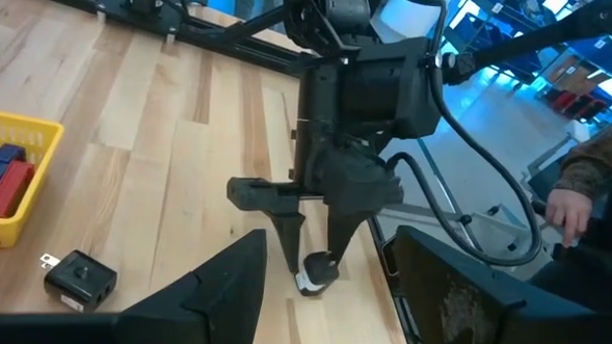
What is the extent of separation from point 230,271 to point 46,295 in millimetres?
282

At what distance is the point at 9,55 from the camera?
0.421 m

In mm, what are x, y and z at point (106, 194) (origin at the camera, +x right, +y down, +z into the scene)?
(-207, 24, 345)

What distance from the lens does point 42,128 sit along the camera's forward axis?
0.305 m

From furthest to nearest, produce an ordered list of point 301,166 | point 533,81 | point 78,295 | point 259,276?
point 533,81
point 301,166
point 78,295
point 259,276

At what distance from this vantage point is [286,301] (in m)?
0.346

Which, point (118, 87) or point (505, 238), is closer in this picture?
point (118, 87)

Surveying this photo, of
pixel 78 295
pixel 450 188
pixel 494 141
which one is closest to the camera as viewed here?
pixel 78 295

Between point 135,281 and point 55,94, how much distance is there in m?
0.270

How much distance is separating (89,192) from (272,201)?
196 mm

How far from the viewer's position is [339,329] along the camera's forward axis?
0.350 m

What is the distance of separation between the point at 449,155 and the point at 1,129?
291.0 cm

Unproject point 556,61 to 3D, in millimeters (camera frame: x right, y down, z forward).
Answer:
(3187, -1401, 4283)

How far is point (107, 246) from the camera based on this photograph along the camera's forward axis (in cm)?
31.0

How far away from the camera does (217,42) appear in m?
0.625

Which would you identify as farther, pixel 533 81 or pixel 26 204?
pixel 533 81

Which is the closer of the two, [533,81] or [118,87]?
[118,87]

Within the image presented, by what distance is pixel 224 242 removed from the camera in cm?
36.6

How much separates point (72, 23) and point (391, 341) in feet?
2.085

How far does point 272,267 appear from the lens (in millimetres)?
369

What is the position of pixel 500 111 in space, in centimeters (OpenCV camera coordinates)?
(220.0, -68.2, 380.9)

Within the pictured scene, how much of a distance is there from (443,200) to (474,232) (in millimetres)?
282

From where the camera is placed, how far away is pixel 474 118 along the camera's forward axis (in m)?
3.345
